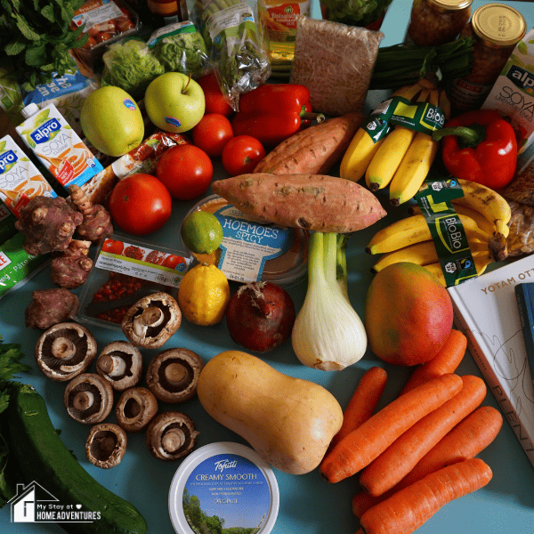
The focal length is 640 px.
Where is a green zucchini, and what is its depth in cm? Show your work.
Pixel: (64, 470)
Endpoints: (9, 406), (119, 532)
Size in the image = √((119 − 9)² + (532 − 406)²) = 167 px
Physical size ≈ 16.7 cm
Distance = focal length × physical size / size in the image = 640 × 16.7 / 167 = 64.0 cm
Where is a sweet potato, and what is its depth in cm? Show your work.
Pixel: (303, 201)
Endpoints: (212, 189), (384, 212)
Size in the image = √((384 − 212)² + (212 − 189)²) = 174 px
Physical size ≈ 19.9 cm
Distance = focal length × physical size / size in the image = 640 × 19.9 / 174 = 73.2 cm
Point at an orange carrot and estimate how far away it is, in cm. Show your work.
Pixel: (444, 452)
Endpoints: (353, 513), (501, 416)
Size in the image = √((501 − 353)² + (513 − 416)²) = 177 px
Physical size ≈ 18.1 cm
Distance = focal length × physical size / size in the image = 640 × 18.1 / 177 = 65.4 cm
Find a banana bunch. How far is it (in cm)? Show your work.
Pixel: (474, 222)
Endpoints: (369, 253), (510, 215)
Size in the image = √((510 − 369)² + (253 − 215)²) = 146 px
Physical size ≈ 16.8 cm
Distance = focal length × physical size / size in the image = 640 × 16.8 / 146 = 73.6 cm
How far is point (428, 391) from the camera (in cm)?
67.0
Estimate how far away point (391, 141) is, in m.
0.777
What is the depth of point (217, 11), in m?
0.844
